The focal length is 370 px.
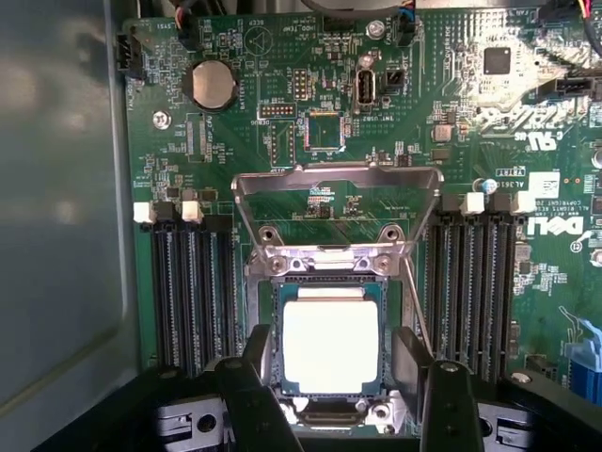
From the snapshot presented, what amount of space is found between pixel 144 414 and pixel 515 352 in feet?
0.526

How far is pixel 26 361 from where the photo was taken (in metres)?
0.111

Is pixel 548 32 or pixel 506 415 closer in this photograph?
pixel 506 415

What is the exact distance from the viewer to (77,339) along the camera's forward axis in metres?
0.136

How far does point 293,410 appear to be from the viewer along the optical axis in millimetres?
171

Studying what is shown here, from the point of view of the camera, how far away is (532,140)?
0.159 metres

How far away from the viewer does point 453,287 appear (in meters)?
0.164

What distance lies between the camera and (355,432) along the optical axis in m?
0.175

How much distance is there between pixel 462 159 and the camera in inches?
6.33

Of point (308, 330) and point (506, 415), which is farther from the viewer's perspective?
point (308, 330)

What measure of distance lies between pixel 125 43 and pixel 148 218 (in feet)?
0.243

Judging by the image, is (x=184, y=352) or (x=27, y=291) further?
(x=184, y=352)

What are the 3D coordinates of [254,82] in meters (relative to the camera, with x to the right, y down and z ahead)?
(-0.020, -0.065, 0.161)

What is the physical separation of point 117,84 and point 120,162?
0.110ft

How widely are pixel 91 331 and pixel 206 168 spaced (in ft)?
0.268

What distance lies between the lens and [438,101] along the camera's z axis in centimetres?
15.9

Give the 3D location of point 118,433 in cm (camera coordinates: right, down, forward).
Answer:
(-3.8, 4.2, 7.7)

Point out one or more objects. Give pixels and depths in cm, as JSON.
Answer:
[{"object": "coin battery", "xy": [213, 84], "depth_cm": 15.7}, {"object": "cpu cover", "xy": [336, 180], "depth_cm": 16.4}, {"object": "thin metal locking lever", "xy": [417, 303], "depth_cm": 16.6}]
